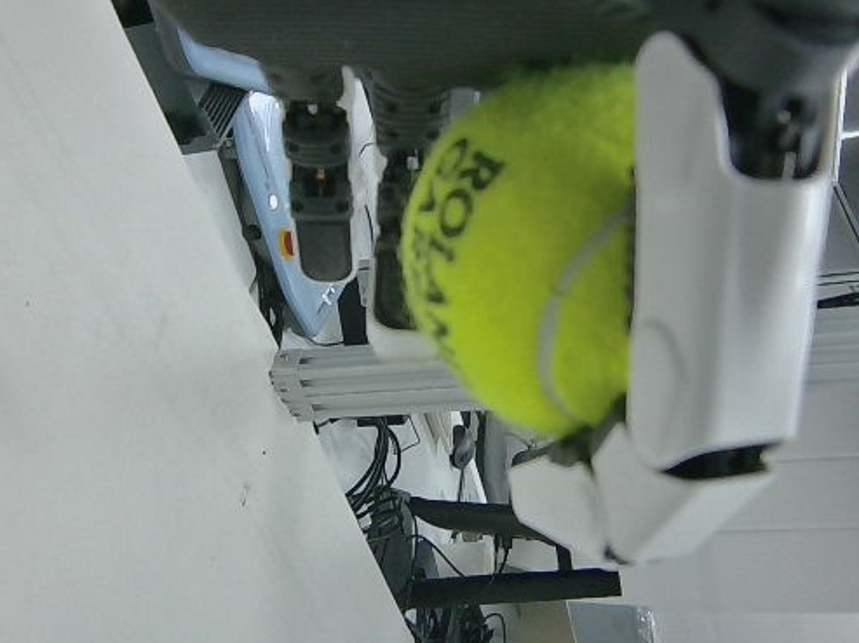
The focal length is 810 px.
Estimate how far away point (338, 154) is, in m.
0.173
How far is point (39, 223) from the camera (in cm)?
40.6
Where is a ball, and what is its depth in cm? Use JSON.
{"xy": [516, 220], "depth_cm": 9.9}
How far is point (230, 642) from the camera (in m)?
0.564
